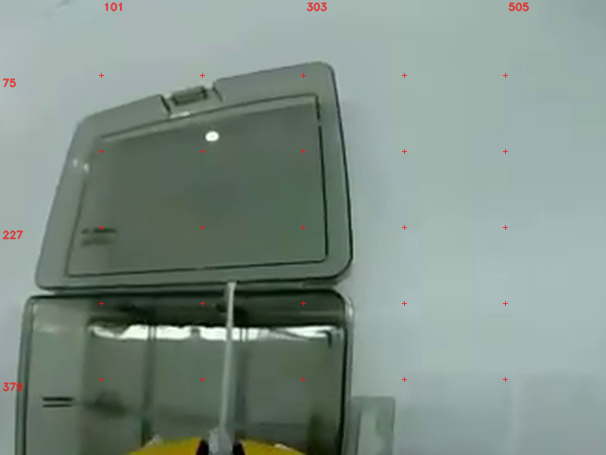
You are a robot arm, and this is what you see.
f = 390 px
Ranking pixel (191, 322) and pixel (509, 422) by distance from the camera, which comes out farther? pixel (191, 322)
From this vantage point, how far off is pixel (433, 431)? about 15.1 cm
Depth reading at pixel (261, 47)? about 24.6 cm
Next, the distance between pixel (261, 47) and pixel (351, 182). about 12.0 cm
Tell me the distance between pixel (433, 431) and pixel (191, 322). about 12.9 cm
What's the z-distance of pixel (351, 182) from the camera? about 20.0 cm
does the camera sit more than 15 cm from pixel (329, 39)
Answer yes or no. yes
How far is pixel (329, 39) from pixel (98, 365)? about 24.6 cm
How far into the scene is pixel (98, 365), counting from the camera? about 18.7 cm
